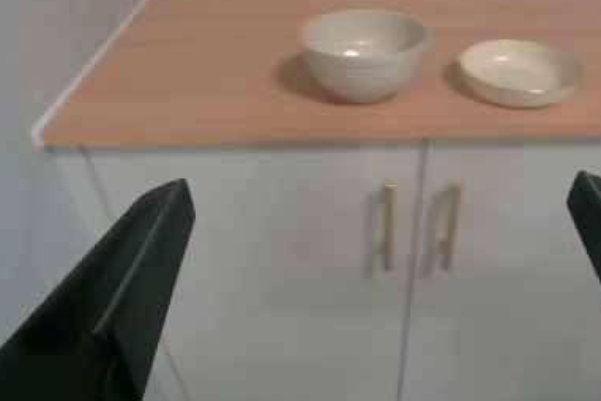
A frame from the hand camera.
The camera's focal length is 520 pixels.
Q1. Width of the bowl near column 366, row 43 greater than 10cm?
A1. yep

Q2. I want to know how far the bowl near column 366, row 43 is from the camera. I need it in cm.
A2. 63.8

